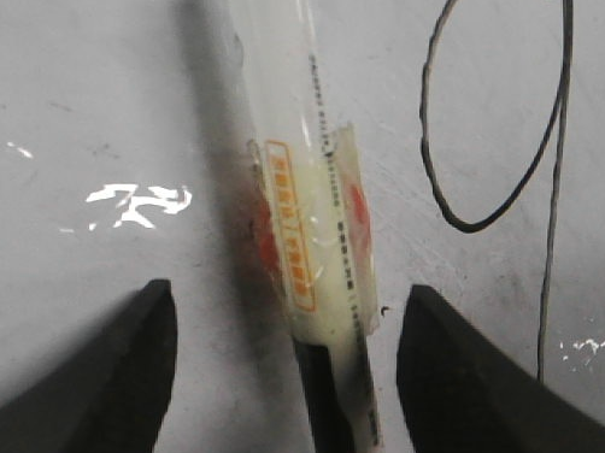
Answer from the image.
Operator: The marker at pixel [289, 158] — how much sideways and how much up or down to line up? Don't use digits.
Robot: Right: zero centimetres; up: three centimetres.
